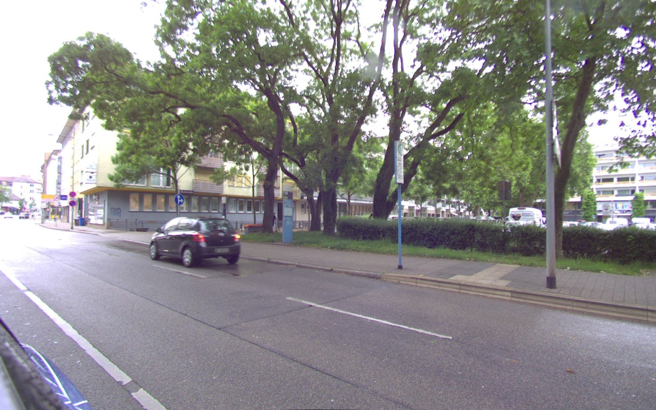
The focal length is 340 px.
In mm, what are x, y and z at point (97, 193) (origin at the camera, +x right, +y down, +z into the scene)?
(-23449, -1036, 35405)

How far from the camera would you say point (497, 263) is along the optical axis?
975cm

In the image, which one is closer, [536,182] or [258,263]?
[258,263]

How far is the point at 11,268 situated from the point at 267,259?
22.9 ft

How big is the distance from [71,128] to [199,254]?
60777mm

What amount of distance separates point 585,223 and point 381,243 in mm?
6924

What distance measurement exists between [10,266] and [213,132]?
13807mm

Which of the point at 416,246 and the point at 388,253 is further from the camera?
the point at 416,246

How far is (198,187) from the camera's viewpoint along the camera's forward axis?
123 feet

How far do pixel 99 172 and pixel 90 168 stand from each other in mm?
721

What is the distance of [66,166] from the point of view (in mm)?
58844

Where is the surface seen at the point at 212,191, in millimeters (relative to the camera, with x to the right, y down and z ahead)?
(-12516, -1394, 38682)

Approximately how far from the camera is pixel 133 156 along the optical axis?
72.3 feet

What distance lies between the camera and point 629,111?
1278cm

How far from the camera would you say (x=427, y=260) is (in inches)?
425

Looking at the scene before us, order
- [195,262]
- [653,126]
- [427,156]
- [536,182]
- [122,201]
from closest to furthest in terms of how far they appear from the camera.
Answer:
[195,262] < [653,126] < [427,156] < [122,201] < [536,182]

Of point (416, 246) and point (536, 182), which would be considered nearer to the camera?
point (416, 246)

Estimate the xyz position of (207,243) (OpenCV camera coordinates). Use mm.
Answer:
(-3156, 1060, 9358)

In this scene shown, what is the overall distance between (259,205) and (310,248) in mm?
32564

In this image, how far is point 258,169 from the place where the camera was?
38416 mm

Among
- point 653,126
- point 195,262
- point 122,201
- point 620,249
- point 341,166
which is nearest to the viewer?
point 195,262

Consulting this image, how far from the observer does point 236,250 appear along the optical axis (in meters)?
9.96

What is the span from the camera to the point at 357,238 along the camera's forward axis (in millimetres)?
16910
